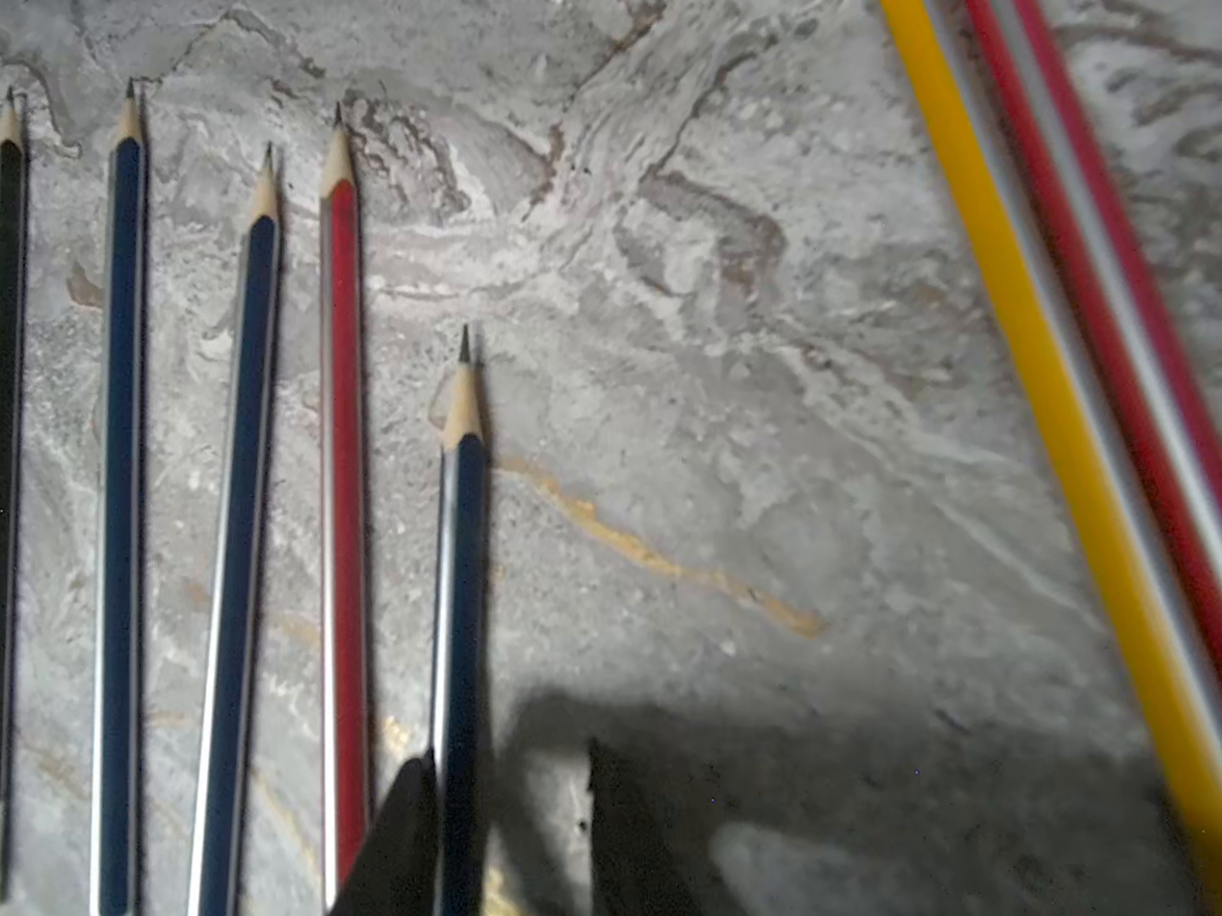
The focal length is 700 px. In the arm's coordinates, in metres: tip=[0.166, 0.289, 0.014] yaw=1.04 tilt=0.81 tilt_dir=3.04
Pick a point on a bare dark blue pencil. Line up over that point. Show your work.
Bare dark blue pencil: at (464, 550)
Where the gripper would land: (548, 789)
Offset right in the picture: about -0.013 m
Offset up in the picture: about 0.032 m
Picture right, in the arm's axes = (cos(yaw), sin(yaw)) = (cos(1.04), sin(1.04)) = (0.506, 0.862)
Picture up, in the arm's axes = (-sin(yaw), cos(yaw)) = (-0.862, 0.506)
Move = offset right * picture right + offset up * picture up = -0.013 * (0.506, 0.862) + 0.032 * (-0.862, 0.506) = (-0.034, 0.005) m
Goal = tip + move = (0.166, 0.289) + (-0.034, 0.005) = (0.132, 0.294) m
Length of the move = sqrt((-0.034)^2 + 0.005^2) = 0.034 m
Lined up before moving (within 0.02 m)? 0.034 >= 0.02, so no
